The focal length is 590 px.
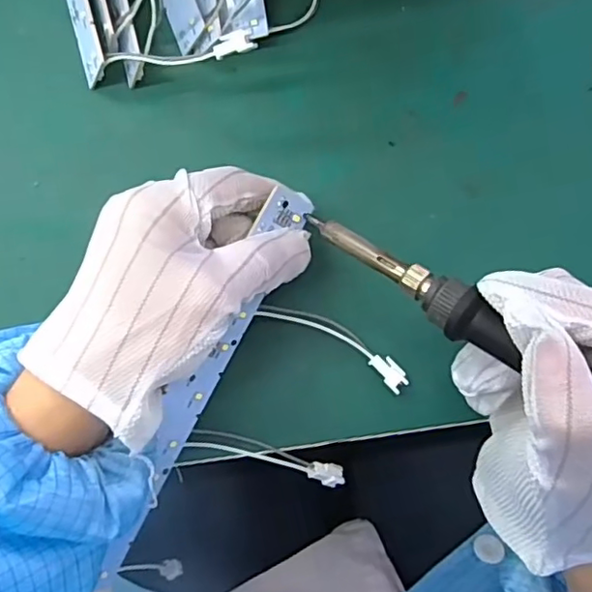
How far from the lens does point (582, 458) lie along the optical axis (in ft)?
0.624

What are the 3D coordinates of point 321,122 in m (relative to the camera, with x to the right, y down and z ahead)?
(0.013, -0.091, 0.300)

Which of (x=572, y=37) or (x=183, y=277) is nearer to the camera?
(x=183, y=277)

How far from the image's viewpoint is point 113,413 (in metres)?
0.212

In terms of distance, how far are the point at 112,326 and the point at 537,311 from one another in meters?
0.147

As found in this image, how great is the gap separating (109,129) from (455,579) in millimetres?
362

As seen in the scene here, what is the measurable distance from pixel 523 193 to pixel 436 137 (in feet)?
0.166

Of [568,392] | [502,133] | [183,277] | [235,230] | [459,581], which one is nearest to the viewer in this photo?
[568,392]

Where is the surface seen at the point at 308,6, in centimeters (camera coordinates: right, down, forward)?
(0.6, -15.6, 30.3)

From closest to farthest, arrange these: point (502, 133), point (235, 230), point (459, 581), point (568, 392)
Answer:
point (568, 392) < point (235, 230) < point (502, 133) < point (459, 581)

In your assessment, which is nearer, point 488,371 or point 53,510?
point 53,510

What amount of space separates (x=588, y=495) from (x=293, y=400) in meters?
0.128

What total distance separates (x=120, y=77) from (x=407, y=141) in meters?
0.155

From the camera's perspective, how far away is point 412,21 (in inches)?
11.81

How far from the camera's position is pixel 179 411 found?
26.9 cm

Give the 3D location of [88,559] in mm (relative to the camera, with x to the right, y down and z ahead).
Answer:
(-77, 97, 230)

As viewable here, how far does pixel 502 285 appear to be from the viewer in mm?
205

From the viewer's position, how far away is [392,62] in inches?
11.76

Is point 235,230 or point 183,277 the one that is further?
point 235,230

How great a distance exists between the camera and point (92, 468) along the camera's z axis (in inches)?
9.07

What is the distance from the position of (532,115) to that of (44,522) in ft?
0.907

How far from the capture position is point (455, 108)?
0.294 meters

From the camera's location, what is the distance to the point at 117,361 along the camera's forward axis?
0.700ft
